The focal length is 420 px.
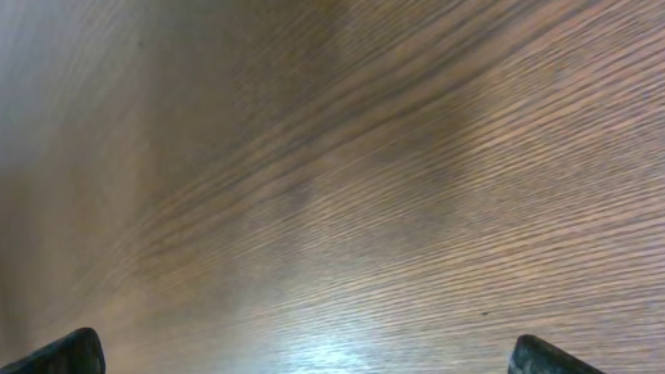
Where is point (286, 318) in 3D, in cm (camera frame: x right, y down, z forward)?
(-3.0, 8.5, 26.7)

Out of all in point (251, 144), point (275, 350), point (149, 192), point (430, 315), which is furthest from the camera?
point (149, 192)

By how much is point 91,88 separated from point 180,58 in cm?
12.8

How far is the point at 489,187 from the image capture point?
0.177 m

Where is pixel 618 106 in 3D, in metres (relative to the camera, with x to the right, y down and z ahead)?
(0.097, -0.027, 0.147)

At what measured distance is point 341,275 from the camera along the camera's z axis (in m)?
0.232

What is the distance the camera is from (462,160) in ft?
0.593

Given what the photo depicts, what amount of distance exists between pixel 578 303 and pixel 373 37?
0.140 metres

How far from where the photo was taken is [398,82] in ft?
0.622

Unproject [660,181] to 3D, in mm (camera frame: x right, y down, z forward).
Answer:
(110, -2, 145)

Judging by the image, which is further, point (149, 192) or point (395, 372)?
point (149, 192)

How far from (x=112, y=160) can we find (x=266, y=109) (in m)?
0.190

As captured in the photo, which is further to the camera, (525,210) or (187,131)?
(187,131)

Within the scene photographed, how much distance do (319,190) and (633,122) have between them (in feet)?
0.453

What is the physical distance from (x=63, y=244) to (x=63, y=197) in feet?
0.217

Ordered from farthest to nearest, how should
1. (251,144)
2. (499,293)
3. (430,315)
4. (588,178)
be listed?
1. (251,144)
2. (430,315)
3. (499,293)
4. (588,178)

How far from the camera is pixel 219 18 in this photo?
24.3cm

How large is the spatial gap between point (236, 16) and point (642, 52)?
188mm

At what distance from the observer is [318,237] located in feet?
0.773

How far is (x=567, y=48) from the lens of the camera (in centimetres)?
15.2

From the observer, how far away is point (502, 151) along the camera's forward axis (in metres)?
0.171

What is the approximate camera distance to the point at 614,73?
14.6cm

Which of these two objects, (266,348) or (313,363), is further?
(266,348)
